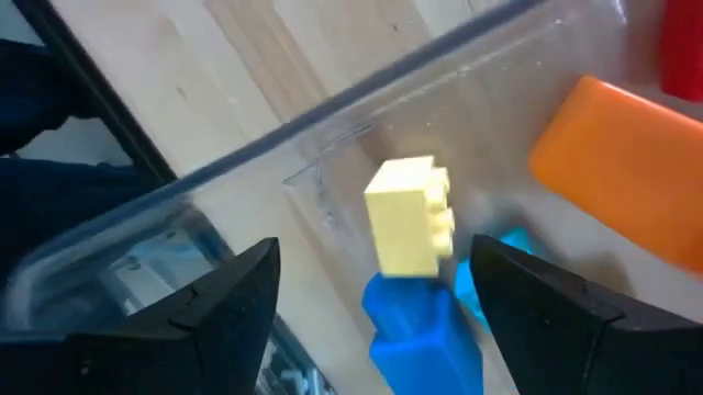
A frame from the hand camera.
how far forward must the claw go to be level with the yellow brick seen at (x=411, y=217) It's 0.8 cm.
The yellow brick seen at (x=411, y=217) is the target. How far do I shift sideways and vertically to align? Approximately 0.9 cm to the right and 1.0 cm up.
